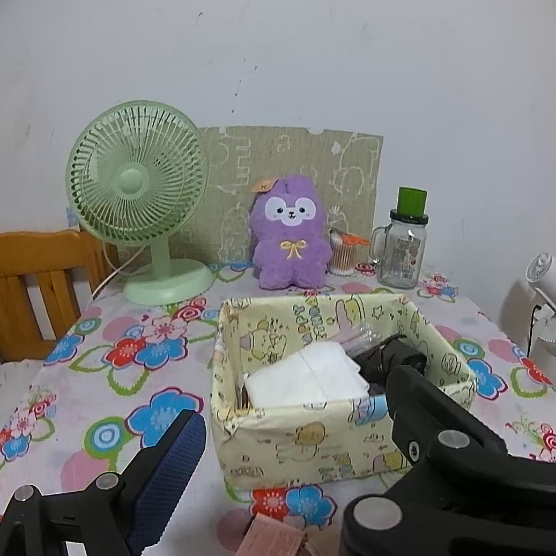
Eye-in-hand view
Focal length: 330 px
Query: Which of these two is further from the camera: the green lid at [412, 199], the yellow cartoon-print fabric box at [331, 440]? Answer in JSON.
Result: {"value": "green lid"}
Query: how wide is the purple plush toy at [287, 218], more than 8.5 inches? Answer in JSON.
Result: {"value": false}
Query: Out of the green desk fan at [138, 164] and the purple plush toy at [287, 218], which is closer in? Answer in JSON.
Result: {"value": "green desk fan"}
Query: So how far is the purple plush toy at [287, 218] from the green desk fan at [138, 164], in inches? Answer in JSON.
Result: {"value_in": 11}
